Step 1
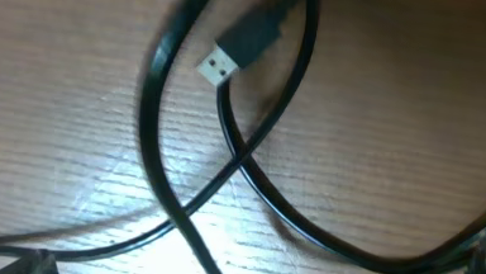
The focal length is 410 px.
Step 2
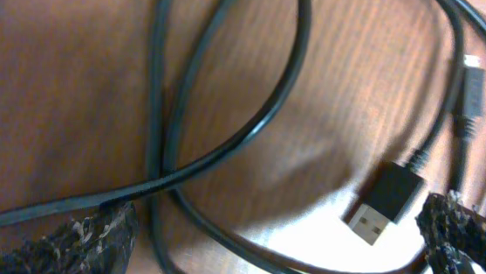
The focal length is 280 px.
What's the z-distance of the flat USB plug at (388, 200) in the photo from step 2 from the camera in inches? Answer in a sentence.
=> The distance between the lens and the flat USB plug at (388, 200) in the photo from step 2 is 4.6 inches.
